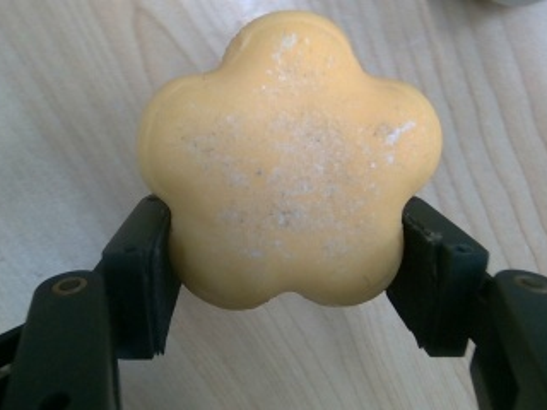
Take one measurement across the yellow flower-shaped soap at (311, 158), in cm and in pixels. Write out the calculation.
Physical size ≈ 5.9 cm
Endpoints: (141, 164), (438, 154)
Size in pixels = √((438 - 141)² + (164 - 154)²) = 297 px
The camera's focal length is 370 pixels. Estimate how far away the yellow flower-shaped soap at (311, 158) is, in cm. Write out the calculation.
Depth = focal length · physical size / size in pixels = 370 · 5.9 / 297 = 7.4 cm
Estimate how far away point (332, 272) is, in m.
0.076
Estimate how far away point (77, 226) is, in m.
0.125
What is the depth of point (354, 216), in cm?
7.4
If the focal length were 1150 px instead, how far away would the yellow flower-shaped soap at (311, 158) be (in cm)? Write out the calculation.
Depth = focal length · physical size / size in pixels = 1150 · 5.9 / 297 = 22.8 cm
